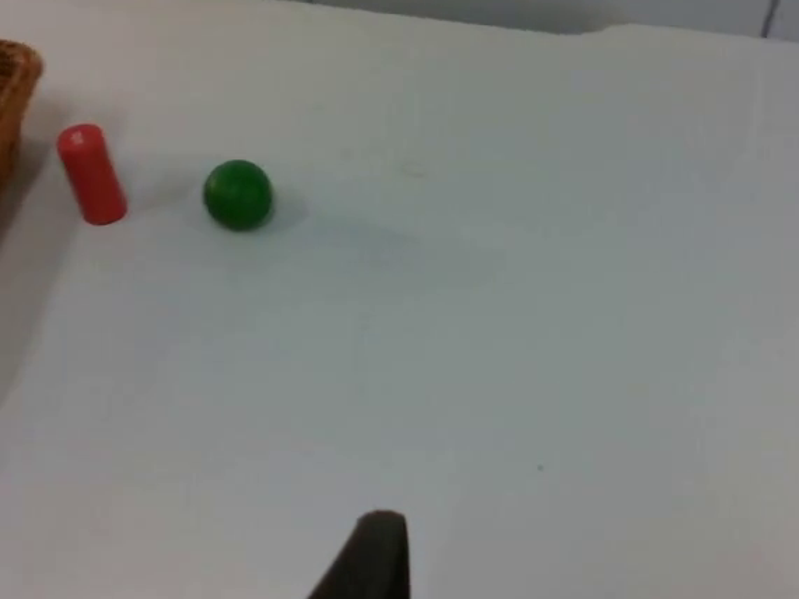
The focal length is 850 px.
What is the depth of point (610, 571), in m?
0.414
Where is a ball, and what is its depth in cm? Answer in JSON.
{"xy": [238, 193], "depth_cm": 54.9}
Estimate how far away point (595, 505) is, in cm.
43.7
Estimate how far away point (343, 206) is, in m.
0.589
